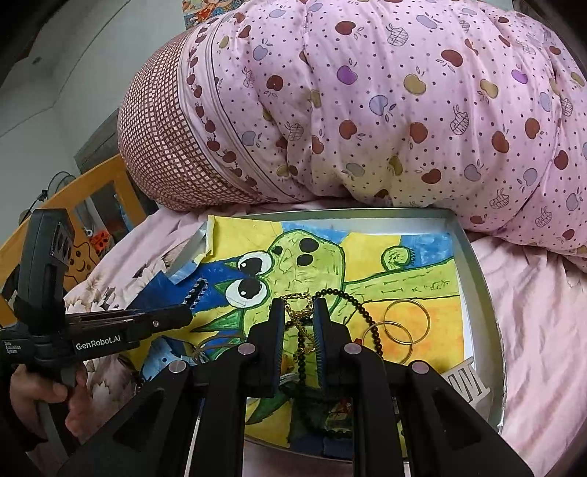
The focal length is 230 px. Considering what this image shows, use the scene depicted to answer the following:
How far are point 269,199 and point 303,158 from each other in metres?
0.111

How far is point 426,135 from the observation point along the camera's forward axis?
153mm

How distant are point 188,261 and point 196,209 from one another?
0.212 m

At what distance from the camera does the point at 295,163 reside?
0.273m

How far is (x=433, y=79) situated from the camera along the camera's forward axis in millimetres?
120

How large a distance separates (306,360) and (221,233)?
21.7 centimetres

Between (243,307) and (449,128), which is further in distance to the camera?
(243,307)

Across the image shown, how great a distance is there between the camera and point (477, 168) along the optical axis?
0.143 m

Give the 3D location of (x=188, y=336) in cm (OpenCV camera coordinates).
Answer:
(-11.9, 9.9, 21.6)

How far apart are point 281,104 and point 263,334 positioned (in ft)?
0.715

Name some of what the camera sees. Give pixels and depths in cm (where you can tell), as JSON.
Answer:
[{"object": "shallow silver metal tray", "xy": [477, 279], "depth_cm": 15.3}, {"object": "gold-coloured metal link chain", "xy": [299, 312]}]

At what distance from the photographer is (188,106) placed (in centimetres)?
22.7

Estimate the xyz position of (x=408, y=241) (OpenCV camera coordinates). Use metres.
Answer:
(0.134, -0.007, 0.243)

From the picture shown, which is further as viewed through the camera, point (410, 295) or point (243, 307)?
point (243, 307)

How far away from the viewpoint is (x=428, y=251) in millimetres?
224

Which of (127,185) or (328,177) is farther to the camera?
(127,185)

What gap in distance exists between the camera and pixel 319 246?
0.897 feet

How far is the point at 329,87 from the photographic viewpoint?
0.167 m
